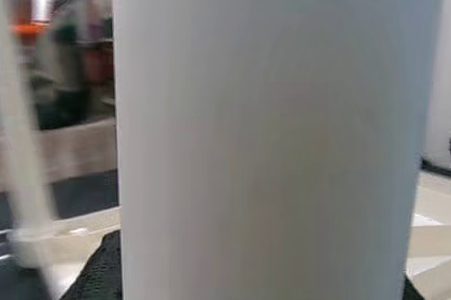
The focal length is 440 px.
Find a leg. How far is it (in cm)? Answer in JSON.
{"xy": [271, 191], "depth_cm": 5.7}
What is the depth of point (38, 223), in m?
0.449
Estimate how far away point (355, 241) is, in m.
0.060
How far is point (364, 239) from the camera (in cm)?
6.0
